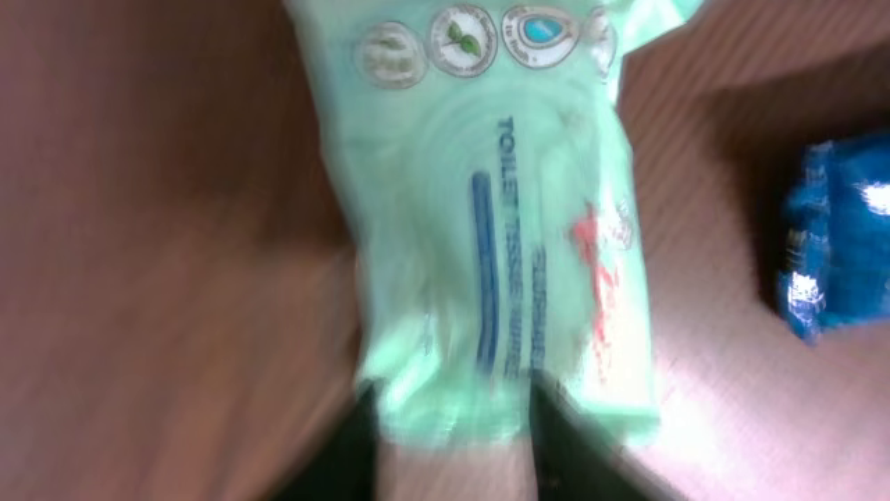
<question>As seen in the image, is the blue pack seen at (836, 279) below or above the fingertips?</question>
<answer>above</answer>
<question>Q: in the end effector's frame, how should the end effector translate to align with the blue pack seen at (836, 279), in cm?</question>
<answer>10.5 cm to the right and 1.4 cm up</answer>
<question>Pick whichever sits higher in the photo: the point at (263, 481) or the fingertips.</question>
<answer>the fingertips</answer>
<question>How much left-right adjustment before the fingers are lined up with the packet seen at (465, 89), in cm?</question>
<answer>0.5 cm to the right</answer>
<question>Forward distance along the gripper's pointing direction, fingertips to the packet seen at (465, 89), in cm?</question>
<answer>2.7 cm</answer>
